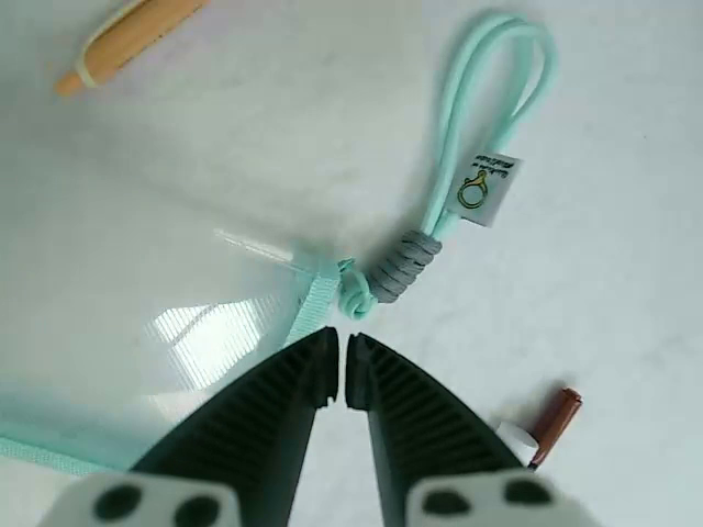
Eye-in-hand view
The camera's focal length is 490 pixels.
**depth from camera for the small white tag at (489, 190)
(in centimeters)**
Around 21.3 cm

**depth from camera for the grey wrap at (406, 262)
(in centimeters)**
Around 22.2 cm

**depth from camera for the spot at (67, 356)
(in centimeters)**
Around 21.1 cm

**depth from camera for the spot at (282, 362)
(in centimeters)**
Around 11.8 cm

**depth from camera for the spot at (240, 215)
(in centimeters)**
Around 20.7 cm

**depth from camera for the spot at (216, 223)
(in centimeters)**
Around 20.6 cm

